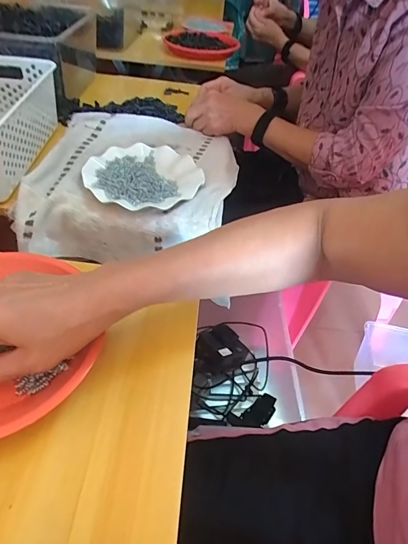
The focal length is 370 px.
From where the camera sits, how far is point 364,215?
315 millimetres

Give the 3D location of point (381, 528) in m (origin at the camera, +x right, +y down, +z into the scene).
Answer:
(0.172, 0.248, 0.356)

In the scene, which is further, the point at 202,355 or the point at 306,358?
the point at 306,358

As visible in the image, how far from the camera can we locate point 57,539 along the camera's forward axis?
0.807 feet

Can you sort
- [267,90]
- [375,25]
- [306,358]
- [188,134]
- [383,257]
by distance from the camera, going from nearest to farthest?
[383,257] < [375,25] < [188,134] < [267,90] < [306,358]

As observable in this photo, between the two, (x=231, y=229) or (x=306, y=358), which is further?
(x=306, y=358)

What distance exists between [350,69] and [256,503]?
646 mm

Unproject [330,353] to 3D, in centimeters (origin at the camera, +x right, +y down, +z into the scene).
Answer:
(37.4, 24.1, 108.5)

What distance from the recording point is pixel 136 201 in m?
0.55

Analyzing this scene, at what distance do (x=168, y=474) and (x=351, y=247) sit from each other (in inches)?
9.47

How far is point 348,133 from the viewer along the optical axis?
61.5cm

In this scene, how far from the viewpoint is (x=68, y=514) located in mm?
256

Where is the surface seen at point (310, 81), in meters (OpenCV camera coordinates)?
(0.211, -0.375, 0.725)

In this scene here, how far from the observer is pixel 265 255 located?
0.33m

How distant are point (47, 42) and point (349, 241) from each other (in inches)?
26.67

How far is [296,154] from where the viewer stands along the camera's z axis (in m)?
0.67

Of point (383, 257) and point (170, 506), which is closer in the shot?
point (170, 506)

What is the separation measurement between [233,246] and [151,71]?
1038 mm

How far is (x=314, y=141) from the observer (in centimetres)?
65.7

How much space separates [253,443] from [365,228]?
28.2cm

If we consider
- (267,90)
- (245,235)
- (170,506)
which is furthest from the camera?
(267,90)

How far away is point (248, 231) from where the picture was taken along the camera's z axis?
13.29 inches

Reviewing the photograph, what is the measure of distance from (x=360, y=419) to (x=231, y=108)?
1.873ft
